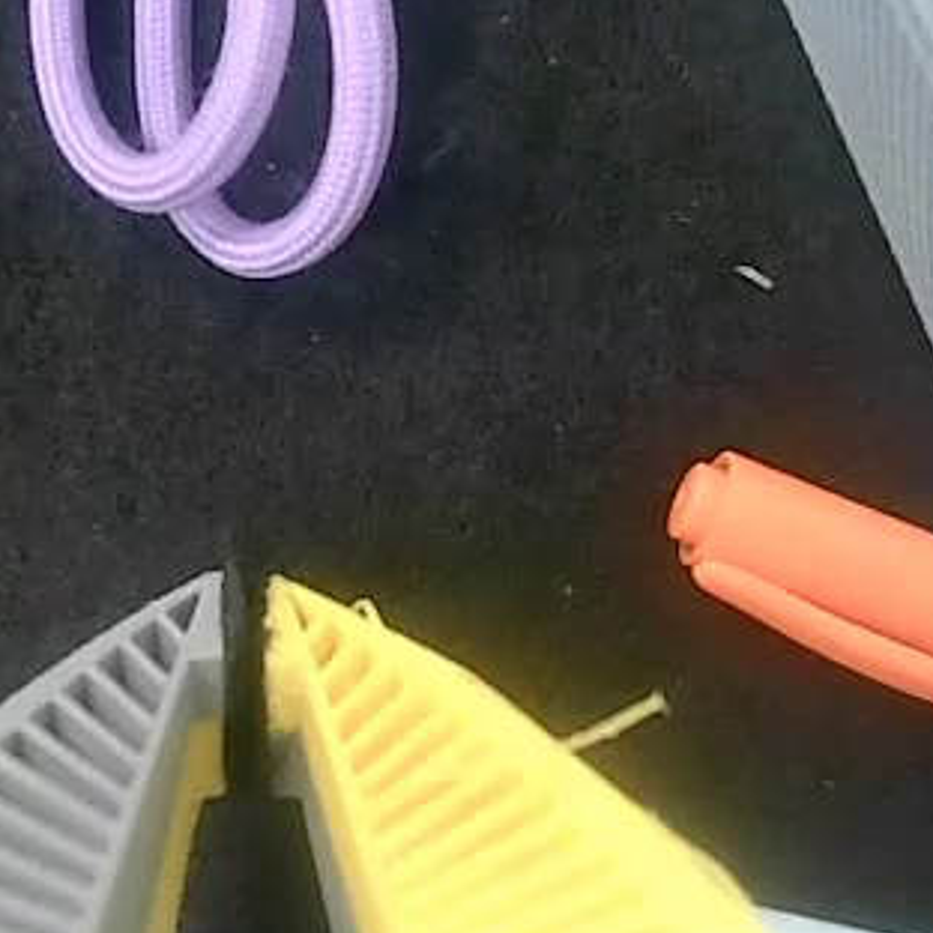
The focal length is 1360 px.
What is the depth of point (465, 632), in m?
0.135
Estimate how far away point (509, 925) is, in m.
0.085
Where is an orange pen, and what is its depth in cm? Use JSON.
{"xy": [862, 596], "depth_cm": 12.7}
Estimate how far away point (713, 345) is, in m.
0.138
